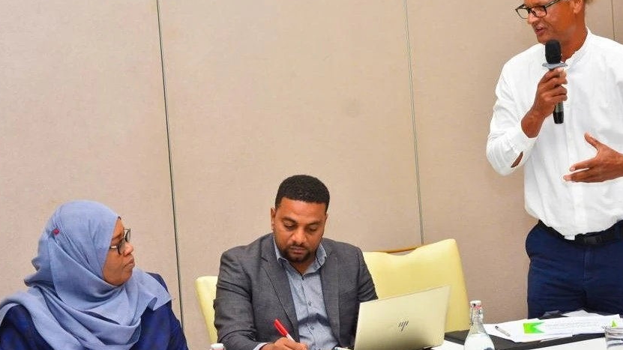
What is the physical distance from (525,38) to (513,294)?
1.56 meters

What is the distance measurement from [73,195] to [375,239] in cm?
162

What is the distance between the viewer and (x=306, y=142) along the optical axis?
422 cm

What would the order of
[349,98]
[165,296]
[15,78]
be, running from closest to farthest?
[165,296], [15,78], [349,98]

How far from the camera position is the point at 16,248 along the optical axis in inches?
144

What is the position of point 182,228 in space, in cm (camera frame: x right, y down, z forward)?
(-64, 26, 396)

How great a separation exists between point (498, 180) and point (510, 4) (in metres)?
1.07

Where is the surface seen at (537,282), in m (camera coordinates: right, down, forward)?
(0.80, 0.38, 2.79)

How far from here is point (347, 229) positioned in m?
4.32

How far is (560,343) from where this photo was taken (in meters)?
2.27

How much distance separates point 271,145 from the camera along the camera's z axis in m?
4.13

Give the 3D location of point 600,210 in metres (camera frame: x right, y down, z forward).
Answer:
(0.99, 0.12, 2.69)

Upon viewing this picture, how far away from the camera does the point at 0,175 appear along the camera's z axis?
3.63 m

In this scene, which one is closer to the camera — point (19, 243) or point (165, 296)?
point (165, 296)

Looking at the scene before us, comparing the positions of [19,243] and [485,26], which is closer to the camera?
[19,243]

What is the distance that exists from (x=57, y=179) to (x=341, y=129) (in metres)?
1.48

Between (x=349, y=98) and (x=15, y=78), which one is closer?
(x=15, y=78)

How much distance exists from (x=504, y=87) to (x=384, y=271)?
0.87 meters

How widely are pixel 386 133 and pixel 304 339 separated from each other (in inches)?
75.2

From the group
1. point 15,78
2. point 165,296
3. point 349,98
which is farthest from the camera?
point 349,98

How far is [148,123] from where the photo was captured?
3884 millimetres

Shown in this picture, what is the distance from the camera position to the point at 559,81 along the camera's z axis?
250 centimetres

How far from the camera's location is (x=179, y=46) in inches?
155
